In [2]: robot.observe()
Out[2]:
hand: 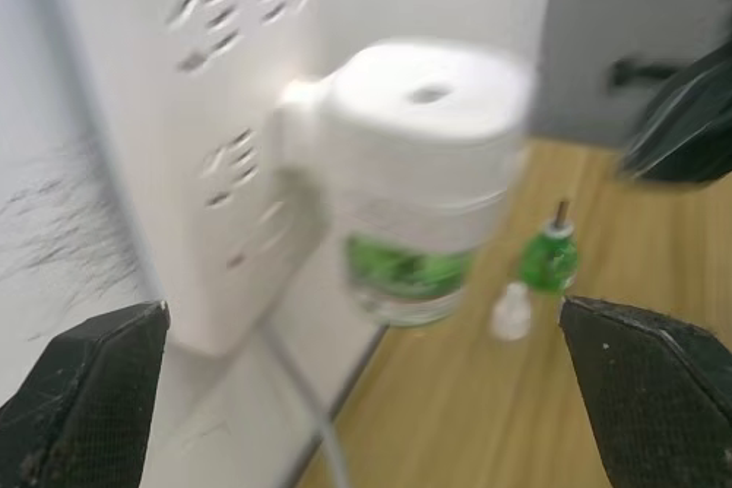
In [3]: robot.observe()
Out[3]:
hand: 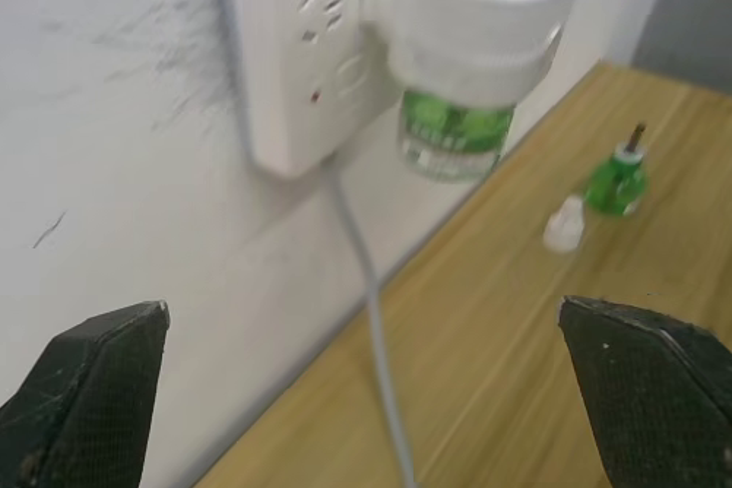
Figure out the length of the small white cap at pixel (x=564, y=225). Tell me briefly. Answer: Somewhere around 1.8 in.
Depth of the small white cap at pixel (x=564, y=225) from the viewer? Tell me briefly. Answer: 17.4 in from the camera.
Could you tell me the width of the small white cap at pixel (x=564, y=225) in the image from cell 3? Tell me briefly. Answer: About 1.0 in across.
